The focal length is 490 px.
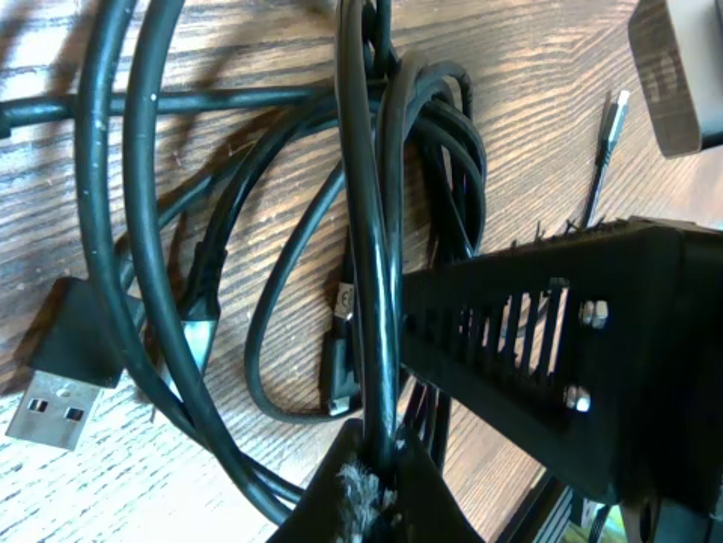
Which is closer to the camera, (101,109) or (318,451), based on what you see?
(101,109)

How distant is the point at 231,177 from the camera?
117 millimetres

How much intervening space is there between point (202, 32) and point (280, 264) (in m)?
0.057

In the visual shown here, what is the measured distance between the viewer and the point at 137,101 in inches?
3.33

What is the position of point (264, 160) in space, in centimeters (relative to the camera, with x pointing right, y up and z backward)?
(-2.2, 2.6, -11.5)

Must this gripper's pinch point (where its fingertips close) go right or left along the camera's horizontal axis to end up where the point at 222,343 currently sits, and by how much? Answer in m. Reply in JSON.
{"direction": "left", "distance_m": 0.040}

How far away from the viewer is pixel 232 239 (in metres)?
0.122

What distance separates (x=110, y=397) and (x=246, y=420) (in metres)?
0.040

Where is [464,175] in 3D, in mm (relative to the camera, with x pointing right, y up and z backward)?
(35, 32, -164)

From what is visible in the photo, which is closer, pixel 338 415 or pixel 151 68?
pixel 151 68

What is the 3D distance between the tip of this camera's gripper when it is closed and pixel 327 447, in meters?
0.080

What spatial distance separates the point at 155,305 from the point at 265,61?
0.064 meters

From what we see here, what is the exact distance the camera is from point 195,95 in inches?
4.14

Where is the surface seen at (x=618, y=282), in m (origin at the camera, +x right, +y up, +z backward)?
(0.054, -0.002, -0.100)

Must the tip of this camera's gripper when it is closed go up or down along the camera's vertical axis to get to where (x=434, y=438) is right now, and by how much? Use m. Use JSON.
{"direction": "down", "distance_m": 0.028}

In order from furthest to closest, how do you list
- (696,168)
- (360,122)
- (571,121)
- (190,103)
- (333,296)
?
(696,168), (571,121), (333,296), (190,103), (360,122)

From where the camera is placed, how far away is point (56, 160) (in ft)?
0.301

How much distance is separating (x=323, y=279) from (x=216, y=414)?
0.198 feet

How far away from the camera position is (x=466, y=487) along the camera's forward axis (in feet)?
0.858

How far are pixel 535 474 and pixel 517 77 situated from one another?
0.902 ft

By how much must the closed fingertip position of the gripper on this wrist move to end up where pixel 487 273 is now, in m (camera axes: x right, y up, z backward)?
(0.028, 0.033, -0.029)

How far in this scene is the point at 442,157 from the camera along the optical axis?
0.161 metres

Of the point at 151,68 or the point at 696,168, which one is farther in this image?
the point at 696,168

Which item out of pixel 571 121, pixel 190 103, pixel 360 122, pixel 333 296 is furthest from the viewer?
pixel 571 121

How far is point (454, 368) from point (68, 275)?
0.092m

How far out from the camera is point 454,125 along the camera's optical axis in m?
0.148

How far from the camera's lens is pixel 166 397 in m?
0.103
